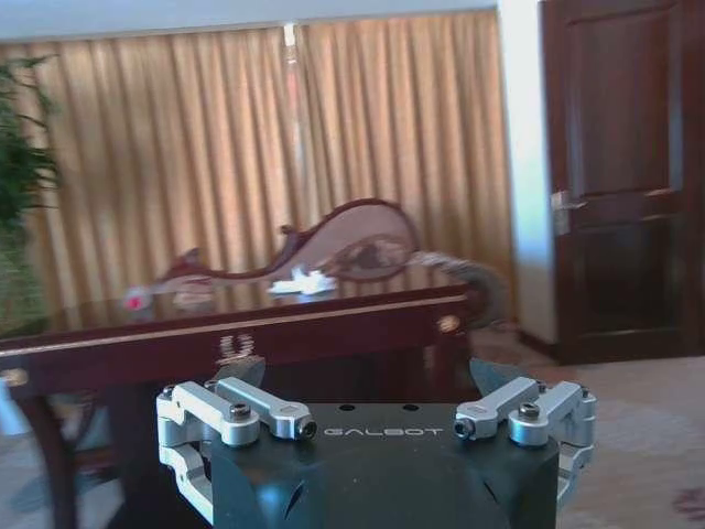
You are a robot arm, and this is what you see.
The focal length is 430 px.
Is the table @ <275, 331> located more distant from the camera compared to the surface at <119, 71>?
No
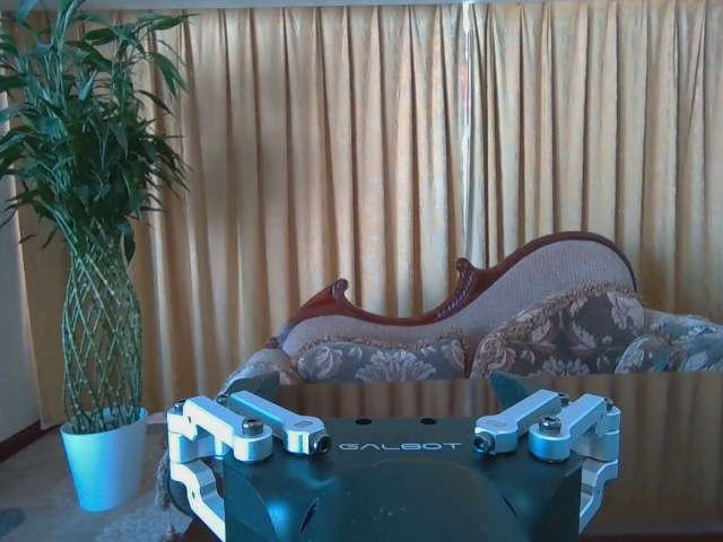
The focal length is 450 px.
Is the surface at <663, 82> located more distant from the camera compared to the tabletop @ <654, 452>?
Yes
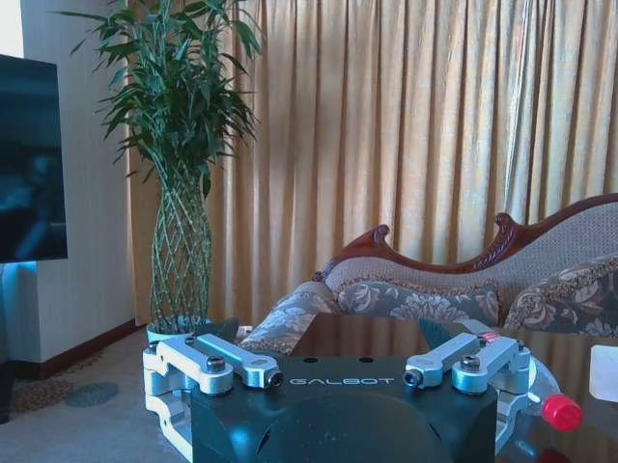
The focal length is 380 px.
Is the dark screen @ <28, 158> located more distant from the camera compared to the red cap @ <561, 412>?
Yes
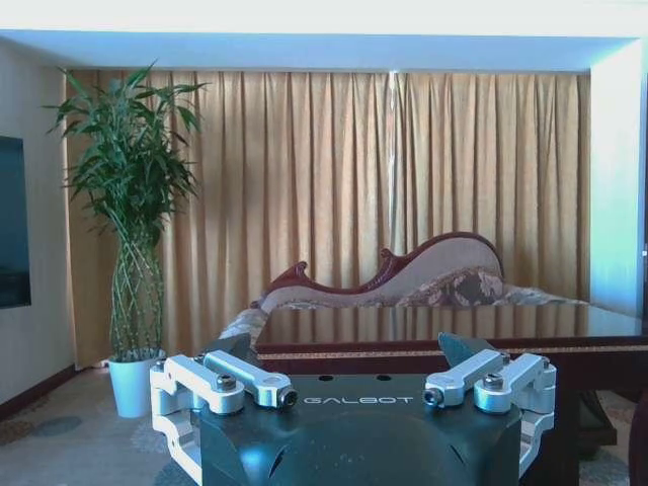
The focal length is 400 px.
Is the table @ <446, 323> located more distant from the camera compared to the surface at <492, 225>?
No
